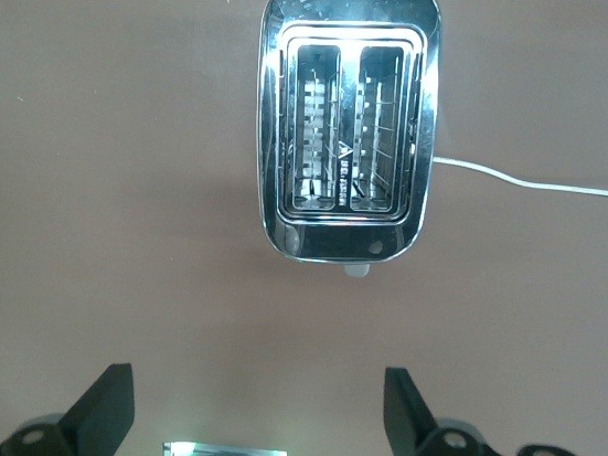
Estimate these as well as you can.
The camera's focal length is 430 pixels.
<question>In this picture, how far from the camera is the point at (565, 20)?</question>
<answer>~20.1 inches</answer>
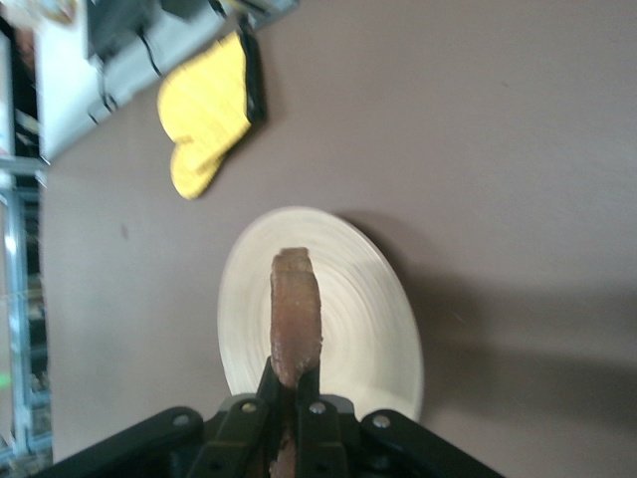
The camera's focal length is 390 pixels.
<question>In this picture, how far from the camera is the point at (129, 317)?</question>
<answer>~32.4 inches</answer>
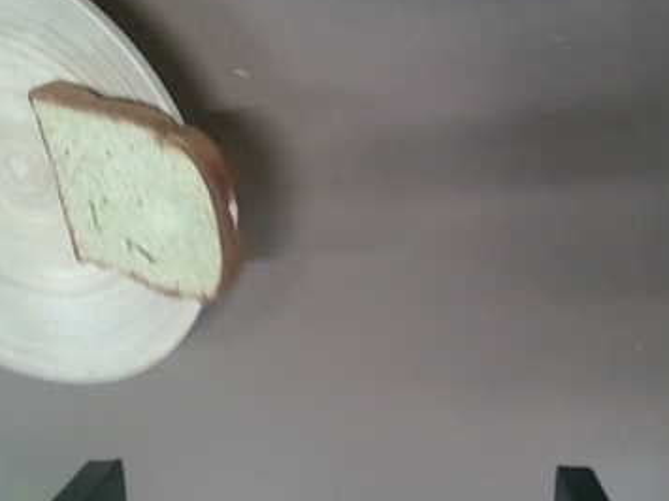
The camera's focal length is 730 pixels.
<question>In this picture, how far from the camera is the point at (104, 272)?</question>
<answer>~19.8 inches</answer>
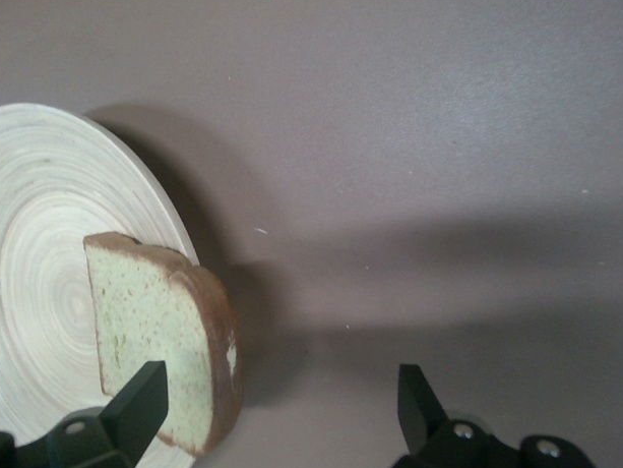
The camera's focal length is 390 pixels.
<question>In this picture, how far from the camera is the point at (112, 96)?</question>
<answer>~11.2 inches</answer>
